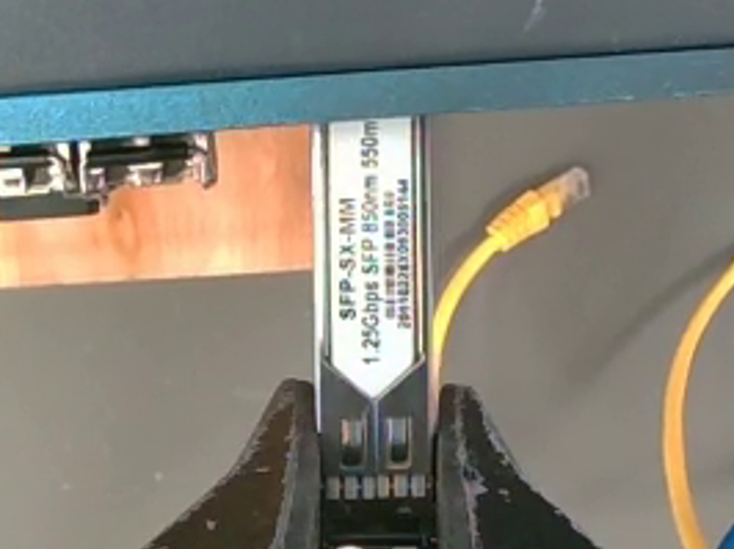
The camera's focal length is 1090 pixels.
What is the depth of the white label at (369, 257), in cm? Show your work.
Real size ~ 1.0 cm
Opposite edges: (329, 257), (418, 257)
Size in the image = 418 - 329 = 89 px
Distance = focal length * real size / size in the image = 1090 * 1.0 / 89 = 12.2 cm
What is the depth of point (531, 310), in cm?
41.1
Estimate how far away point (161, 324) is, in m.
0.401
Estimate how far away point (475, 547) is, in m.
0.088
